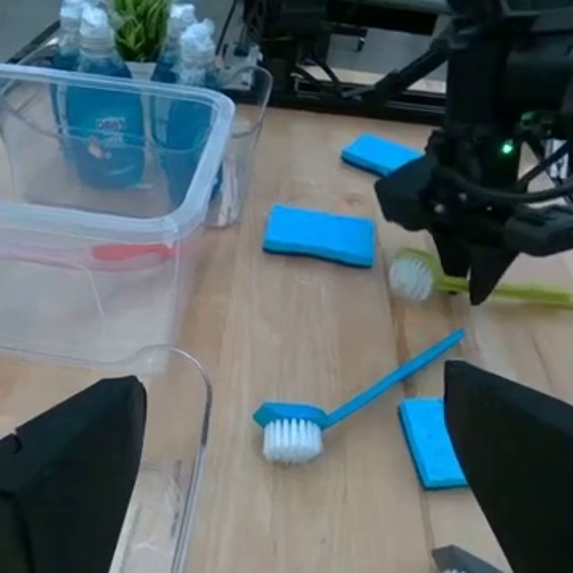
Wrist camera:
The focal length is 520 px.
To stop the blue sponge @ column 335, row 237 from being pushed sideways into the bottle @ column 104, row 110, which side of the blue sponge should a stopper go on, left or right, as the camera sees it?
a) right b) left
b
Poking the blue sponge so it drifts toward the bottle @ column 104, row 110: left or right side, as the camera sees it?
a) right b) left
a
